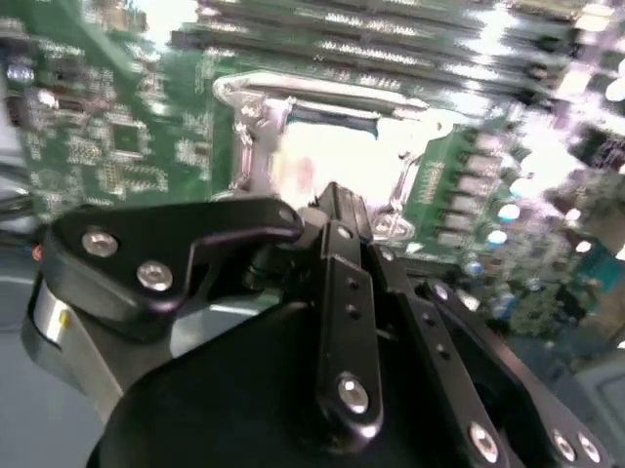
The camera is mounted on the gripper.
Q1. Please verify whether the lens is less than 4.7 centimeters from the spot at pixel <70, 267>. Answer yes or no.
A1. No

Q2. distance from the spot at pixel <130, 245> to the spot at pixel <503, 173> (centimeters)?
A2. 16.9

Q3. depth of the spot at pixel <479, 126> relative to the spot at pixel <130, 245>, how much more
Measure in centimeters.
A3. 9.6

